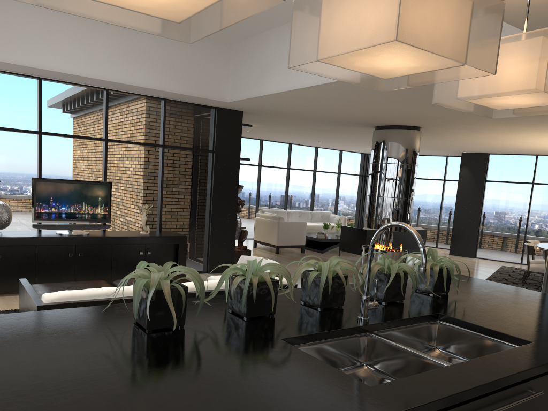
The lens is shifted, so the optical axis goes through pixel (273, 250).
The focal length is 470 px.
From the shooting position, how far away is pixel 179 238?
682cm

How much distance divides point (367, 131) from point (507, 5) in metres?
6.65

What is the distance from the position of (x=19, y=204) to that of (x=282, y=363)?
603 cm

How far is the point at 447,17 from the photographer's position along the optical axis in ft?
4.99

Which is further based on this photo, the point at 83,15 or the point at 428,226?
the point at 428,226

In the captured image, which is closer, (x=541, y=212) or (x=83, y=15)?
(x=83, y=15)

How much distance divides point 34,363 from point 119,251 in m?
5.37

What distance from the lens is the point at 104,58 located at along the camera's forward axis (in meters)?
5.99

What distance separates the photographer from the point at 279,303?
6.91ft

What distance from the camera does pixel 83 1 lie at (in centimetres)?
139

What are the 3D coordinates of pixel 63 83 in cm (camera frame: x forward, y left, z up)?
(635, 283, 225)

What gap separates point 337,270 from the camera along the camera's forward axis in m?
2.02

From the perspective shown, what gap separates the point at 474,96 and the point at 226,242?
6.17 metres

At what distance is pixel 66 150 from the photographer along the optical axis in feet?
21.3

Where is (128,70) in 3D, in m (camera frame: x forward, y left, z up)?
(6.19, 1.90, 2.36)

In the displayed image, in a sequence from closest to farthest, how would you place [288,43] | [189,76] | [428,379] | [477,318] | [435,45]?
[428,379]
[435,45]
[477,318]
[288,43]
[189,76]

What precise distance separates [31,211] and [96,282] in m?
2.34

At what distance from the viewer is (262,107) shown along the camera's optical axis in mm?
7353

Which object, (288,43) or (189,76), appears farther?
(189,76)

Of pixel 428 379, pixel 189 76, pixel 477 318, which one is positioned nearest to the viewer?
pixel 428 379

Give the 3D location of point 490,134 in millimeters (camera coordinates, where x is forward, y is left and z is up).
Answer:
(8475, -3884, 2094)

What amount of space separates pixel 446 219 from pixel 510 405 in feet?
44.1

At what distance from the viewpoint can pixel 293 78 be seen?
5759 millimetres
